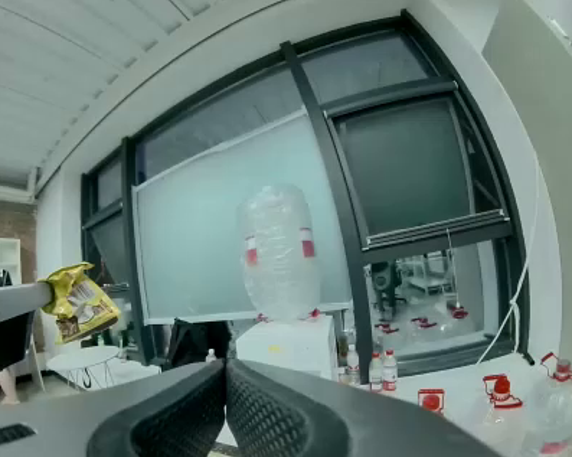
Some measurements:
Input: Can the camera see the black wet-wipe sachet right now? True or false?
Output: false
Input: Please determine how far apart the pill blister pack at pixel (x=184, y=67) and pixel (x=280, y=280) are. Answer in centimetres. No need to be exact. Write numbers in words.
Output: not in view
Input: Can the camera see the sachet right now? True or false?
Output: true
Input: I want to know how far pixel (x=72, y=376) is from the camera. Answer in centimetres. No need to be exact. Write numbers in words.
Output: one hundred twenty-nine centimetres
